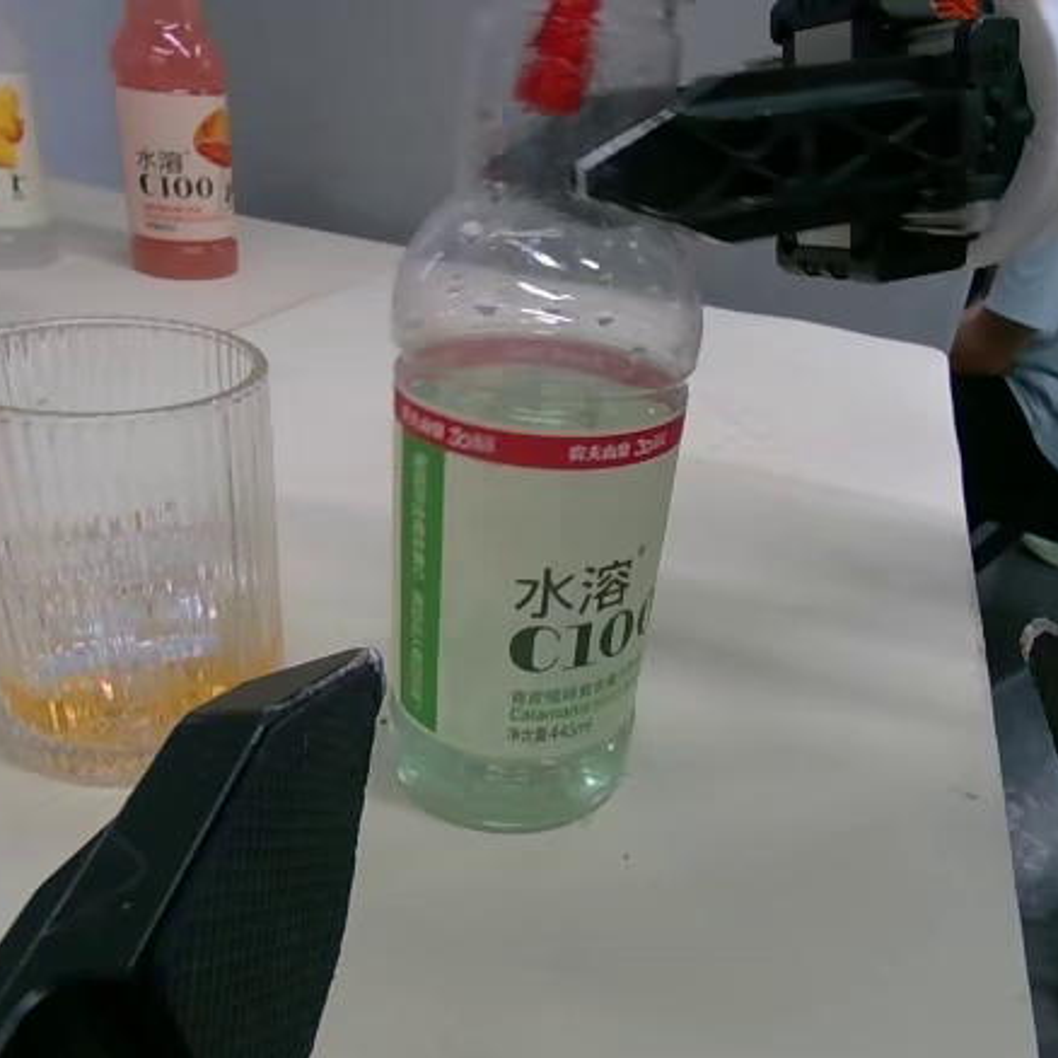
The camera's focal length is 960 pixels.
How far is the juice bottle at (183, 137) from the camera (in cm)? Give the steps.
Real size: about 6.1 cm
Edge pixels: (120, 145), (228, 133)
Size in pixels = sqrt((228 - 120)^2 + (145 - 133)^2) = 109 px
Distance = focal length * real size / size in pixels = 960 * 6.1 / 109 = 53.7 cm
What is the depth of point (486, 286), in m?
0.175
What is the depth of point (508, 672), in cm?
20.9
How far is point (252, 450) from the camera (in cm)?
21.4
